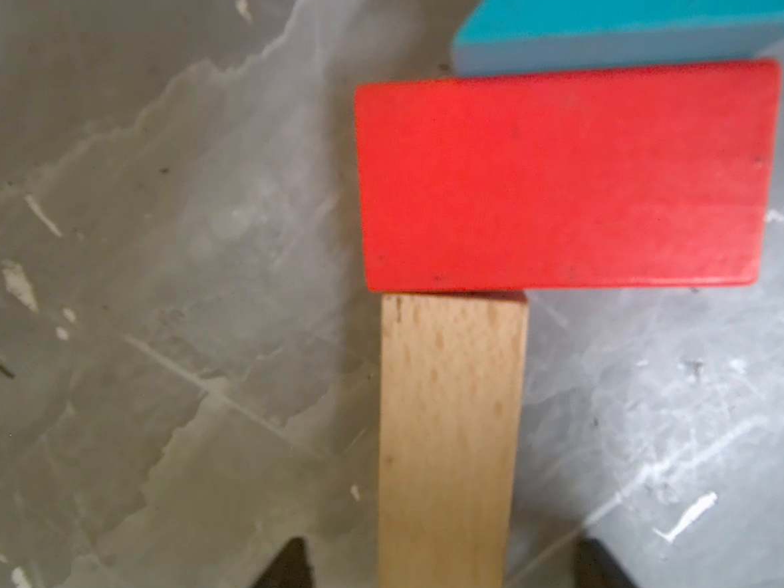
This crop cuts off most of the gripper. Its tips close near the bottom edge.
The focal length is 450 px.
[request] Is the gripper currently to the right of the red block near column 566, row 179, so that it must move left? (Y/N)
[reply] N.
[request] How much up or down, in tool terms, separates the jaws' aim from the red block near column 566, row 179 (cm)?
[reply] up: 7.5
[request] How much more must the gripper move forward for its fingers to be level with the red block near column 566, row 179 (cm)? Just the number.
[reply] 0.5
